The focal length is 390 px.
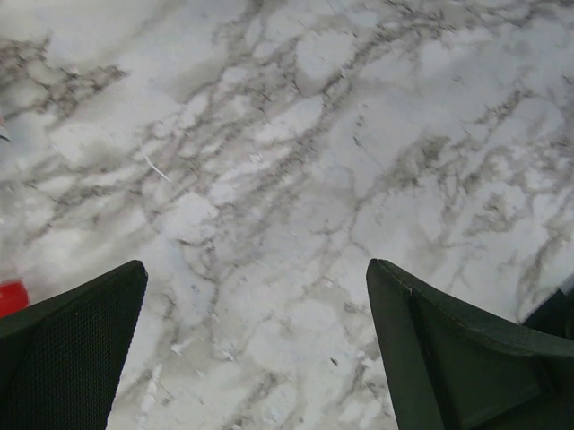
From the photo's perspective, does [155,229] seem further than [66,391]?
Yes

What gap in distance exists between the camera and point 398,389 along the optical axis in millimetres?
117

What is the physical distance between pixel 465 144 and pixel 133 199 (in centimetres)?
32.9

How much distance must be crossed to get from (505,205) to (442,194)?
85 mm

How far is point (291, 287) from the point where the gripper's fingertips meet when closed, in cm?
17.8

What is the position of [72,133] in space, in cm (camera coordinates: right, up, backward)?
(-15.4, 5.8, -27.2)

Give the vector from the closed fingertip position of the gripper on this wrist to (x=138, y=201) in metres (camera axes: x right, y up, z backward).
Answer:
(-0.098, 0.031, -0.135)

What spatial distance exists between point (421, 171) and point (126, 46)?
283mm

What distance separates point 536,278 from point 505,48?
0.259m

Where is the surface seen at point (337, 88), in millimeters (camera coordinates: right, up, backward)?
(46, 116, -358)

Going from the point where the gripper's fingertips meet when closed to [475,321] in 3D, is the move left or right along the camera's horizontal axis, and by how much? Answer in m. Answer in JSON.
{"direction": "right", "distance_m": 0.054}

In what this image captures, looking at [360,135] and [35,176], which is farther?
[360,135]

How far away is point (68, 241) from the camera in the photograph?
0.264 metres

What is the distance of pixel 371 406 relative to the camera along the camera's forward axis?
1.107 ft

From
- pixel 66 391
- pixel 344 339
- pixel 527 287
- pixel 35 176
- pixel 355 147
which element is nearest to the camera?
pixel 66 391

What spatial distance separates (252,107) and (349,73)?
104 millimetres

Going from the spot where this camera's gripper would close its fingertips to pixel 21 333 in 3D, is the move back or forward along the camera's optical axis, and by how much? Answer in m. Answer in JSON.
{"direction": "back", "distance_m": 0.071}

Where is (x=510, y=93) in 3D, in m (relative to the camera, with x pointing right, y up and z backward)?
(0.250, 0.136, -0.442)

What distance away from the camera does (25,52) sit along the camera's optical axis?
0.266 m

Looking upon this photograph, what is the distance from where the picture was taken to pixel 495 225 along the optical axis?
413 millimetres

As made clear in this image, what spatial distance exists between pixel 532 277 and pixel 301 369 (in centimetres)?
28.1

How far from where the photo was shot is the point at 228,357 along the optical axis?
296 millimetres

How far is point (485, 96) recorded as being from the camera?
0.427 meters

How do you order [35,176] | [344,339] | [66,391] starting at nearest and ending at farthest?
1. [66,391]
2. [35,176]
3. [344,339]

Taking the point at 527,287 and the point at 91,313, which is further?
the point at 527,287

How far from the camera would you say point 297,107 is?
0.341 metres

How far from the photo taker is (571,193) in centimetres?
46.3
